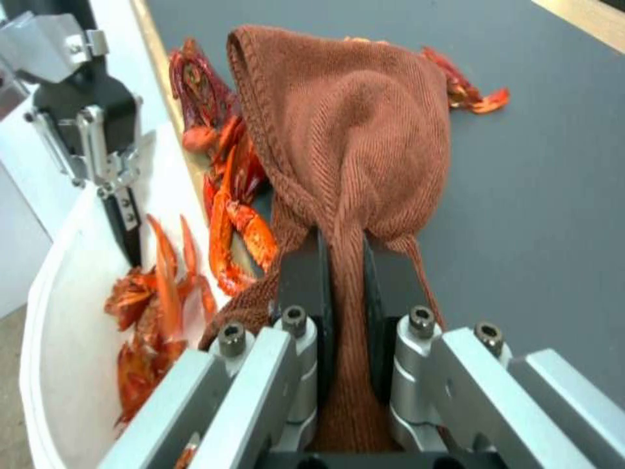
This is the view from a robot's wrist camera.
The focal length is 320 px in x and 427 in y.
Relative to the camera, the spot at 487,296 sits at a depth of 14.6 cm.
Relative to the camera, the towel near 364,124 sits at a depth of 13.9 cm.
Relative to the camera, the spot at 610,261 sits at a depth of 16.5 cm.
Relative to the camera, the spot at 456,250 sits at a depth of 15.8 cm.
